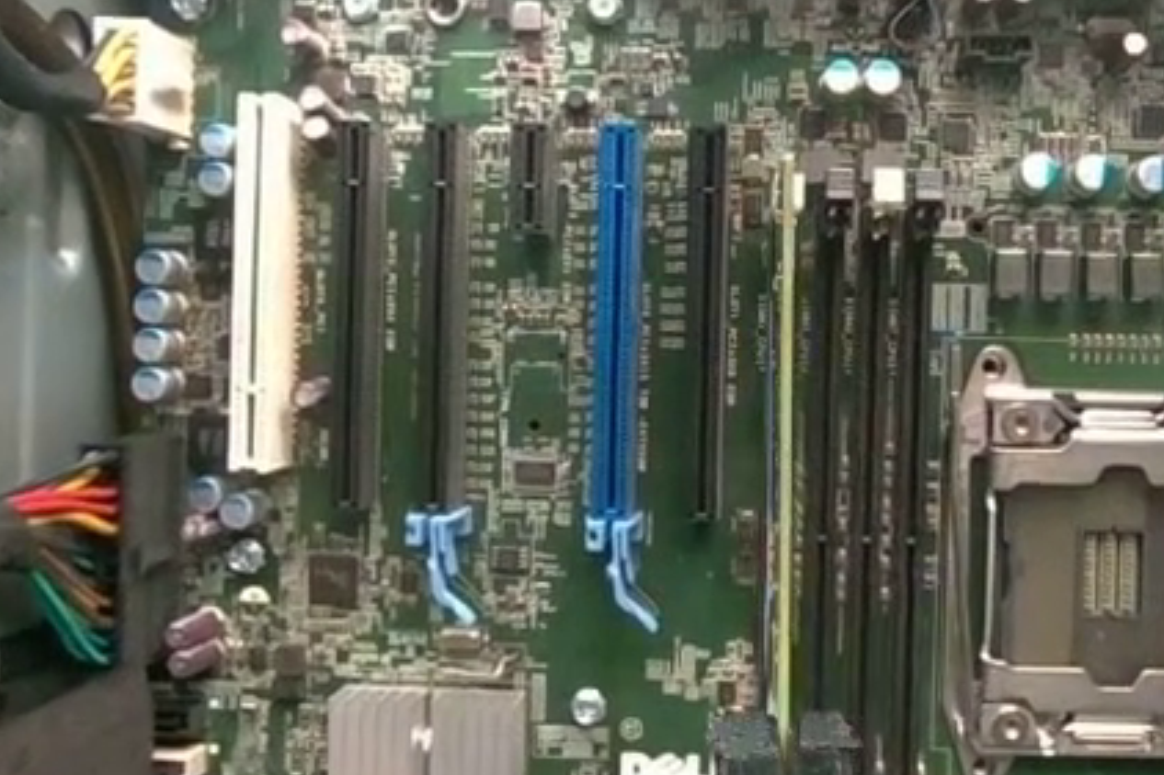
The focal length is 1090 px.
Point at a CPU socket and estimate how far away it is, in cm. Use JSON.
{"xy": [1112, 624], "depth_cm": 25.1}
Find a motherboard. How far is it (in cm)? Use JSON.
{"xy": [980, 362], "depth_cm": 25.4}
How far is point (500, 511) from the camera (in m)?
0.257
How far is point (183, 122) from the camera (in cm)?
25.5
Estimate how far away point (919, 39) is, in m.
0.255
